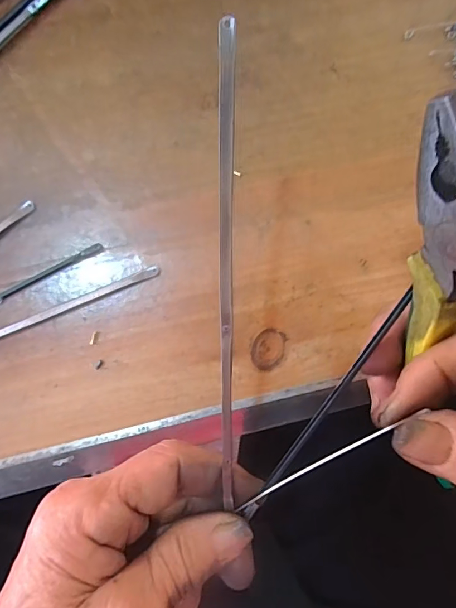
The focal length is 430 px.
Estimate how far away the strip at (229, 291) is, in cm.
14.7
